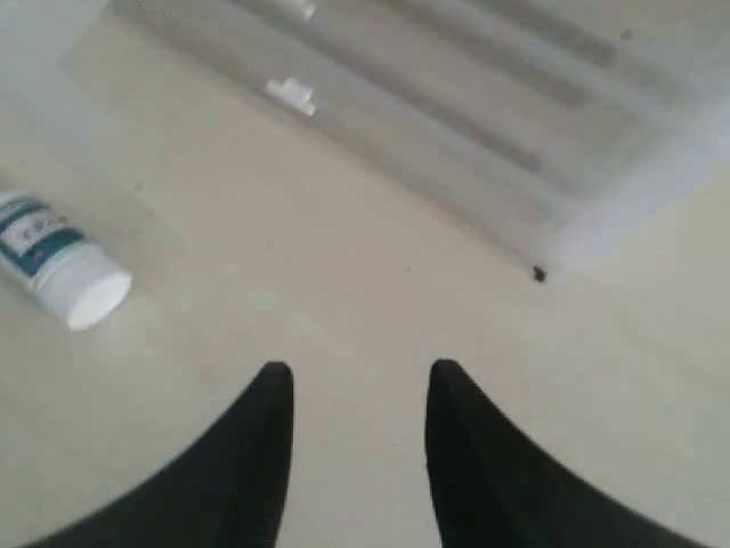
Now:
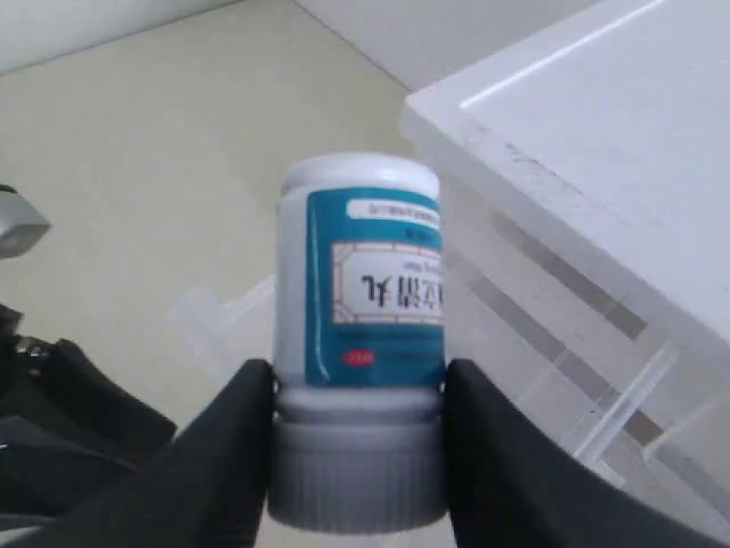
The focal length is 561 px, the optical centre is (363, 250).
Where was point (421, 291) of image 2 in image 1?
moved
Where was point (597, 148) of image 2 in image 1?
out of view
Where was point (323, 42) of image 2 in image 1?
out of view
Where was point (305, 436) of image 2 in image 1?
moved
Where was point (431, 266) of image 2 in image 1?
moved
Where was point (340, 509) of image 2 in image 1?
moved
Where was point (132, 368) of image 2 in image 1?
out of view
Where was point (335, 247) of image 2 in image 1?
moved
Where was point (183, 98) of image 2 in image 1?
out of view
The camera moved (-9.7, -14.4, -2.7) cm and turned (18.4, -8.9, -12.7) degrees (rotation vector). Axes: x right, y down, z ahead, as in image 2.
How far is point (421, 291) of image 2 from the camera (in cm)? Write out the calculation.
In image 1: it moved, so can't triangulate
Depth by eye ≈ 10.3 cm
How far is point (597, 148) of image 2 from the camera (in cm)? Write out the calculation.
In image 1: out of view, so can't triangulate
Depth by eye ≈ 24.4 cm
